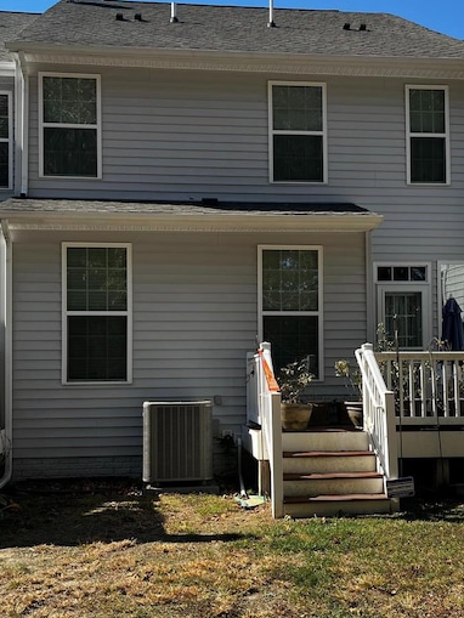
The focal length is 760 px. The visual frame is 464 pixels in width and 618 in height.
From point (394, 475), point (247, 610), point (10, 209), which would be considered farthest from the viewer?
point (10, 209)

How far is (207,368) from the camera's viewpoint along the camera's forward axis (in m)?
10.4

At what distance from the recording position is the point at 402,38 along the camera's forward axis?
1236cm

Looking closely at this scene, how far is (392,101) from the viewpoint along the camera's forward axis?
11551 mm

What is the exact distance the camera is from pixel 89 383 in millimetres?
10269

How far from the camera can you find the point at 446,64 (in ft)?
37.2

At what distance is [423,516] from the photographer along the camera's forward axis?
741 centimetres

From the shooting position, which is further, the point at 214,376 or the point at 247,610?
the point at 214,376

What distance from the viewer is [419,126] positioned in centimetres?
1159

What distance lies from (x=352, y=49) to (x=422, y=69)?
109 centimetres

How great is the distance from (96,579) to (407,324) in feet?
23.0

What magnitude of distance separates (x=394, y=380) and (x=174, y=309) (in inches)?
129

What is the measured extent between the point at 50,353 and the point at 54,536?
3.69 meters

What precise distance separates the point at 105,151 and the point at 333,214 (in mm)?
3496

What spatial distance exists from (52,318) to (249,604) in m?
6.29

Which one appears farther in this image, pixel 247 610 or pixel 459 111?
pixel 459 111

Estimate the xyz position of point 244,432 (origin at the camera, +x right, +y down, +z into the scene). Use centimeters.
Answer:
(17, 168, 1017)

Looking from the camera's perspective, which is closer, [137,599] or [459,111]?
[137,599]

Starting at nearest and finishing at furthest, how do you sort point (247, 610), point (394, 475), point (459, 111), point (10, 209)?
point (247, 610) < point (394, 475) < point (10, 209) < point (459, 111)

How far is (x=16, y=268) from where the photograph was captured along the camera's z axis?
33.6 feet

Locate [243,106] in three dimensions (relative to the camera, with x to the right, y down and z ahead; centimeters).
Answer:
(18, -300, 1139)

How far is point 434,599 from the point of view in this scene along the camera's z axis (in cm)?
487

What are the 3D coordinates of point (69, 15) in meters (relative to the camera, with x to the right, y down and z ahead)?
(-2.58, -4.69, 12.43)
